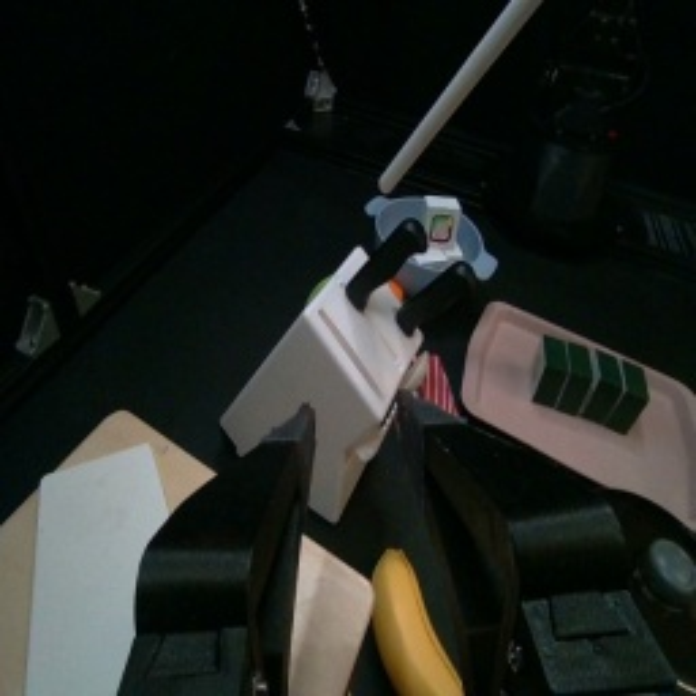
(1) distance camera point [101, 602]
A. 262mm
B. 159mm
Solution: B. 159mm
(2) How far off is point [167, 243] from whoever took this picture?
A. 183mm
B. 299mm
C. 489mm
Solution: C. 489mm
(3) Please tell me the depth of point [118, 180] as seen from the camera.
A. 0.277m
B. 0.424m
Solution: B. 0.424m
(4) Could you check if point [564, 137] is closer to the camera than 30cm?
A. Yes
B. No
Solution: B. No
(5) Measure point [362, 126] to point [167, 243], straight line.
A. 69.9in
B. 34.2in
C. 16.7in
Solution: C. 16.7in
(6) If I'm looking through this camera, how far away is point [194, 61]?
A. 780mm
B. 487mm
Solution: B. 487mm
